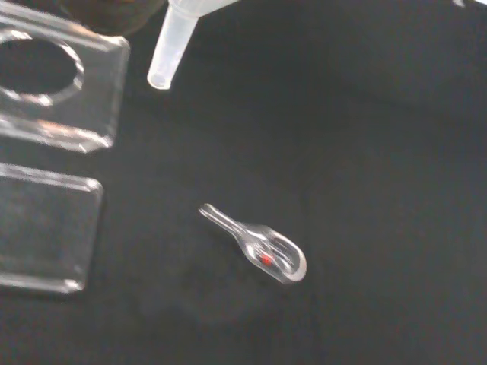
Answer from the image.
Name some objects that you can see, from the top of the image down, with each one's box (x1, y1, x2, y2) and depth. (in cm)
- clear plastic tray: [0, 163, 103, 294], 38.1 cm
- clear glass spoon: [199, 204, 307, 284], 43.0 cm

